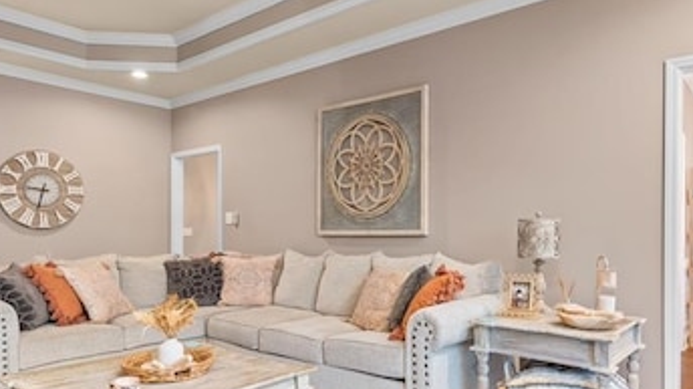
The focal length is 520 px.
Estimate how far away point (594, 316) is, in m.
2.463
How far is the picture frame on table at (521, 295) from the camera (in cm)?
281.2
